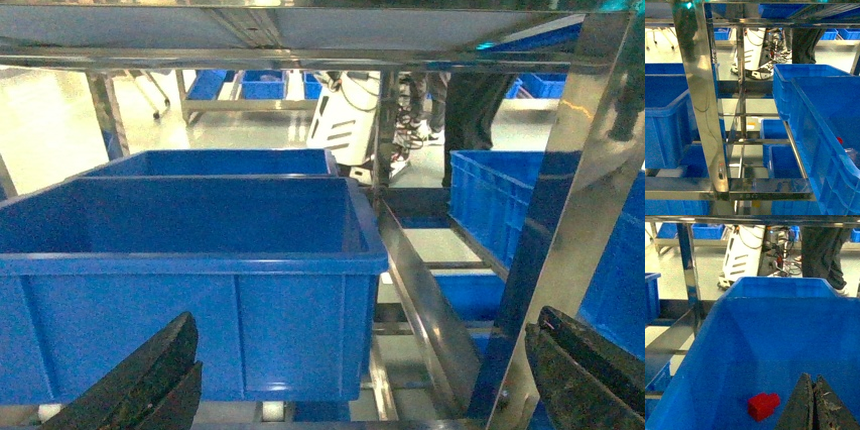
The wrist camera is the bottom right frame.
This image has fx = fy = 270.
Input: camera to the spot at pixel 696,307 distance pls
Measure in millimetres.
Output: 1068 millimetres
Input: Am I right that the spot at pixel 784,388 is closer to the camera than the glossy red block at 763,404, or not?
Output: no
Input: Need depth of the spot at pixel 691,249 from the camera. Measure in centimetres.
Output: 98.6 centimetres
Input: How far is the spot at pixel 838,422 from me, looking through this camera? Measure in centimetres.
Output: 7.2 centimetres
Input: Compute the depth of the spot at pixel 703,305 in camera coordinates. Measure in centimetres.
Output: 109.4 centimetres
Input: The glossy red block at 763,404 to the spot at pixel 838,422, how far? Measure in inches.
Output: 16.7 inches
